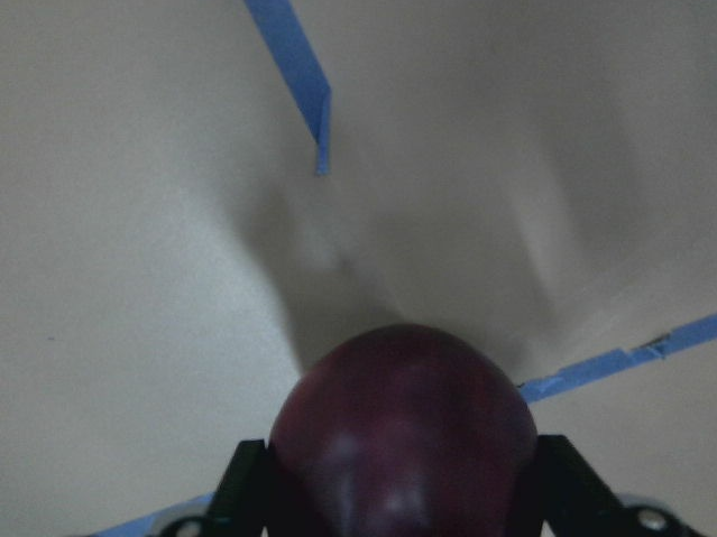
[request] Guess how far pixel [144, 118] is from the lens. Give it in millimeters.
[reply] 138 mm
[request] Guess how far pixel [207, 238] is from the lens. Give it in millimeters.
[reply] 153 mm
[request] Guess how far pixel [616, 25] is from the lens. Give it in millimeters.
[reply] 125 mm
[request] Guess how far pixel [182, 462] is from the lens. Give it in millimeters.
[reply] 195 mm
